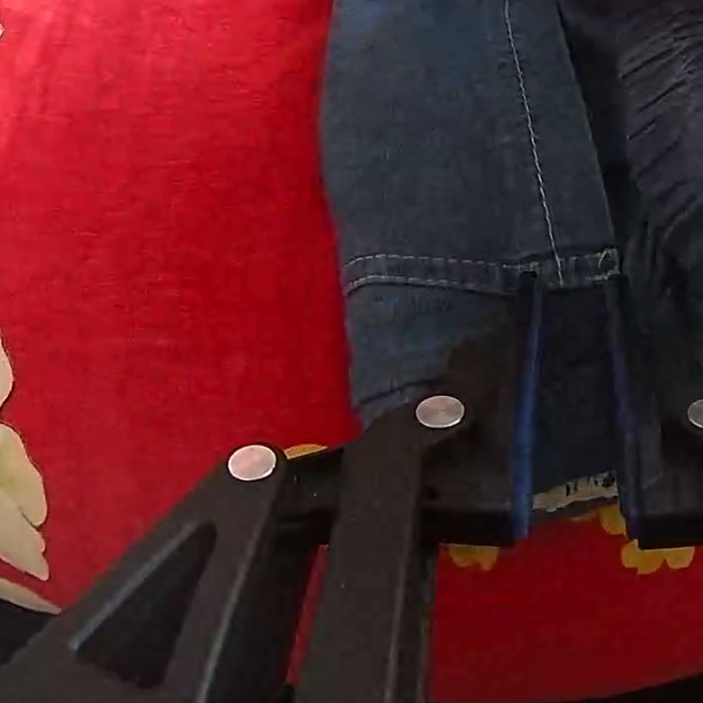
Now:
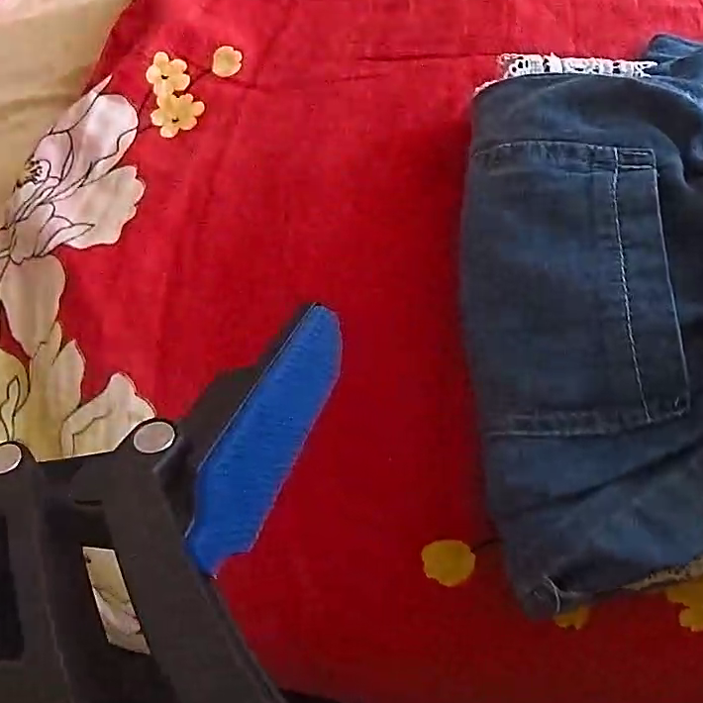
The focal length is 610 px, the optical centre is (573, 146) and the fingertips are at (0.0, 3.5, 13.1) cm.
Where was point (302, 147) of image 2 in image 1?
out of view
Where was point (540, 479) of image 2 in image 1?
[410, 337]
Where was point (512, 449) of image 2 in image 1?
[375, 299]
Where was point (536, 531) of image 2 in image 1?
[402, 400]
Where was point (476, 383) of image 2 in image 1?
[337, 230]
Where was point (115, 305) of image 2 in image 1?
out of view
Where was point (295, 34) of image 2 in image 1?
out of view
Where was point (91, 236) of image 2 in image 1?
out of view
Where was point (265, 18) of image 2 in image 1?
out of view
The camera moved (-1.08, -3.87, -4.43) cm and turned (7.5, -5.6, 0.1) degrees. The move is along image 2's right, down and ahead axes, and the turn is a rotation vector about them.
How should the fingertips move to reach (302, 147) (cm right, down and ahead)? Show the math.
Match in image 1: out of view, so can't triangulate
Depth by eye ≈ 25.2 cm
Right of the camera ≈ -12.0 cm
Down from the camera ≈ 0.0 cm
From the fingertips = (right, down, depth) − fingertips = (-12.0, 0.0, 25.2) − (0.0, 3.5, 13.1) = (-12.0, -3.5, 12.1) cm
Would the fingertips close on that exact spot? no
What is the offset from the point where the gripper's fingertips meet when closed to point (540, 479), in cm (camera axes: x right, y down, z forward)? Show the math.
Match in image 1: (410, 337)
Lens distortion: noticeable, but triangulation still works here
Corrected for the turn = (410, 337) rotated by (-7.5, 5.6, -0.1) degrees = (466, 424)
Disparity in x = 466 − 540 = -74 px
Pixels from centre = 466 − 573 = -107 px
Depth = (focal length × move right − pixels from centre × move ahead) ÷ disparity = (610 × (-1.08) − (-107) × (-4.43)) ÷ (-74) = (-658.8 − 474.01) ÷ (-74) = -1132.81 ÷ (-74) = 15.3 cm
Right of the camera ≈ -0.9 cm
Down from the camera ≈ 9.4 cm
From the fingertips = (right, down, depth) − fingertips = (-0.9, 9.4, 15.3) − (0.0, 3.5, 13.1) = (-0.9, 5.9, 2.2) cm
Would the fingertips close on that exact spot? no
